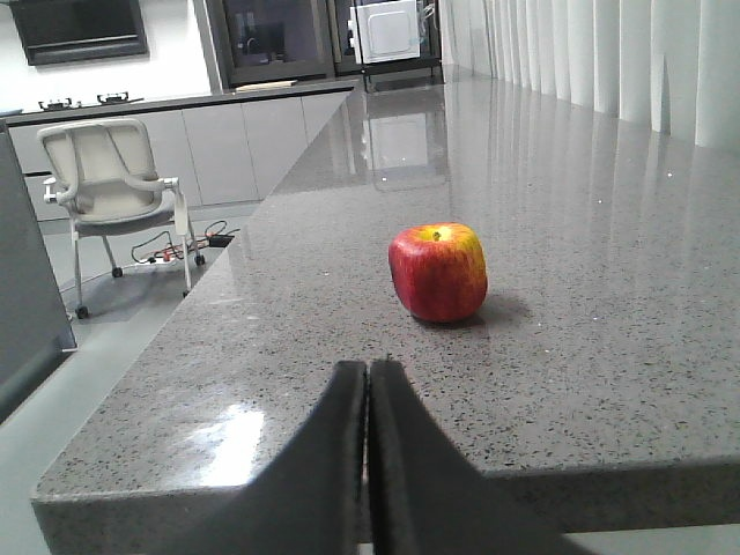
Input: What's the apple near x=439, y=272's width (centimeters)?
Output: Probably around 6.5cm.
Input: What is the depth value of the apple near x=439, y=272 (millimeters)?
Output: About 387mm from the camera.
